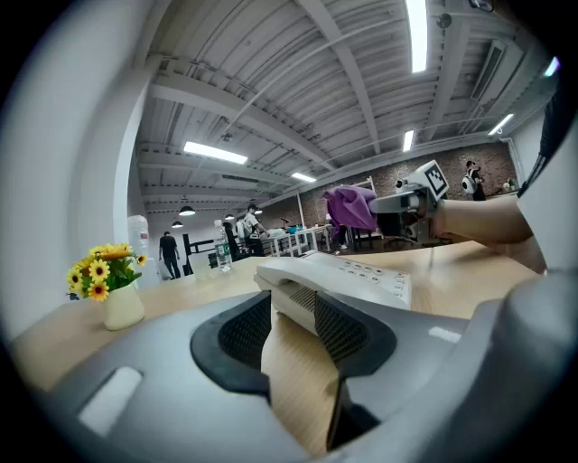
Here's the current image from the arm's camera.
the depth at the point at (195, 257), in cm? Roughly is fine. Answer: about 47 centimeters
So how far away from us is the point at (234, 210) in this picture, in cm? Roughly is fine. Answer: about 550 centimeters
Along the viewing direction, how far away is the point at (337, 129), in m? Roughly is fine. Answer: about 2.83 meters
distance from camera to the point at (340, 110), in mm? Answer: about 2231 millimeters
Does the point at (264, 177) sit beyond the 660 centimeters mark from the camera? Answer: no
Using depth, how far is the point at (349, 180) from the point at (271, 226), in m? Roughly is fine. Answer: about 3.47 meters
